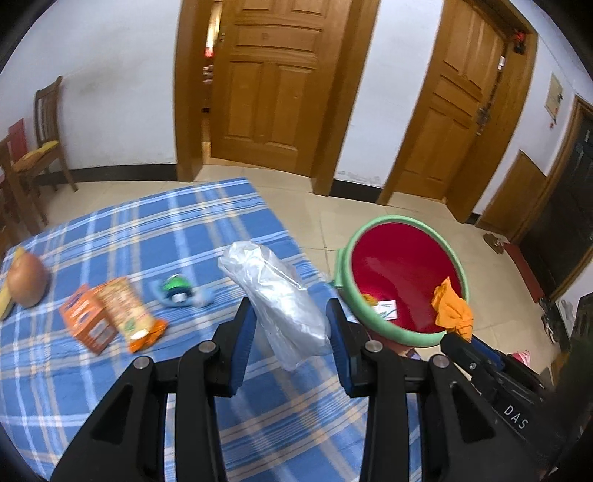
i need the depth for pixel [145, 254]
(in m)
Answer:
0.253
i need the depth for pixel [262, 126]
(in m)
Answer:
1.381
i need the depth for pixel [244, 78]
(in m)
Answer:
1.149
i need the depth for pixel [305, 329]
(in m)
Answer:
0.102
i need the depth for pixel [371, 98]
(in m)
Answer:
0.987
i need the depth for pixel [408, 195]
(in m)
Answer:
1.731
